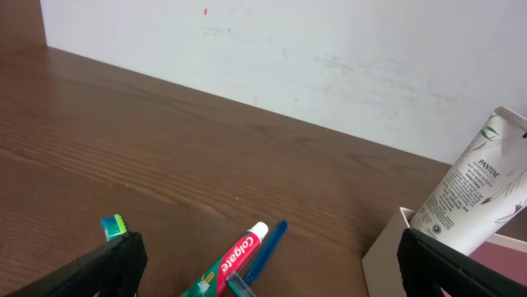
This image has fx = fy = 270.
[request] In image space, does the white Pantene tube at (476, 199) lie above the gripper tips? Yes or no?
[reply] yes
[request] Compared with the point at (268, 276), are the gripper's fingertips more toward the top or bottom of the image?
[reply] top
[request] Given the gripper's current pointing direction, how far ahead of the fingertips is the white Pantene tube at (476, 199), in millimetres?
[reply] 95 mm
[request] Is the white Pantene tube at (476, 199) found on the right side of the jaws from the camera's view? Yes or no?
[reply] yes
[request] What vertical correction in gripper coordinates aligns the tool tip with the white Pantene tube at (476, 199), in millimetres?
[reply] down: 51 mm
